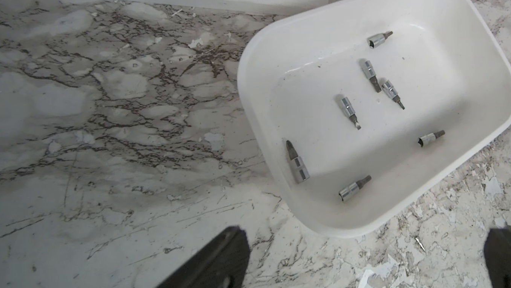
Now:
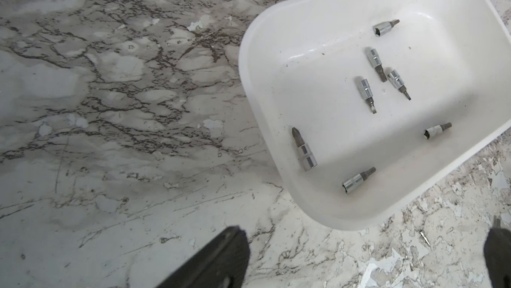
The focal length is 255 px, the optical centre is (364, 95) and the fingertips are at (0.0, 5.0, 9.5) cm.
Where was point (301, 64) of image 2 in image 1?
[297, 77]
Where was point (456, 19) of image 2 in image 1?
[448, 30]
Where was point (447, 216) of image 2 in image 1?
[442, 221]
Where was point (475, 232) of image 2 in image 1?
[469, 237]
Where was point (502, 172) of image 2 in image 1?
[495, 178]
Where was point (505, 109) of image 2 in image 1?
[496, 117]
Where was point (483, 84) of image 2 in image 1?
[475, 92]
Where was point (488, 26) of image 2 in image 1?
[478, 37]
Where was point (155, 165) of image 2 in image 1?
[158, 179]
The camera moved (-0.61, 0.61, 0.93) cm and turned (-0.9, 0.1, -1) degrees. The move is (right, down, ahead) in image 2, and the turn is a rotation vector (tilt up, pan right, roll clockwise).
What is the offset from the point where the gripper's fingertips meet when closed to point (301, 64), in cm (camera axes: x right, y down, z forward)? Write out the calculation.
In image 1: (297, 77)
Lens distortion: small
With the camera's turn undone = (297, 77) rotated by (0.9, -0.1, 1) degrees = (297, 72)
Parallax in y = 72 - 64 = 8 px, too small to triangulate
Depth by eye ≈ 24.8 cm
Right of the camera ≈ -6.2 cm
Down from the camera ≈ -2.8 cm
Offset = (right, down, depth) - fingertips = (-6.2, -2.8, 24.8) - (0.0, 5.0, 9.5) = (-6.2, -7.8, 15.3) cm
Between the fingers? no
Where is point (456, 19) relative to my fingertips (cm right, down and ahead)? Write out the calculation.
In image 1: (448, 30)
Lens distortion: small
With the camera's turn undone = (448, 30) rotated by (0.9, -0.1, 1) degrees = (449, 27)
Parallax in y = 27 - 19 = 8 px, too small to triangulate
Depth by eye ≈ 30.1 cm
Right of the camera ≈ 10.9 cm
Down from the camera ≈ -8.5 cm
Offset = (right, down, depth) - fingertips = (10.9, -8.5, 30.1) - (0.0, 5.0, 9.5) = (10.9, -13.5, 20.6) cm
Between the fingers? no
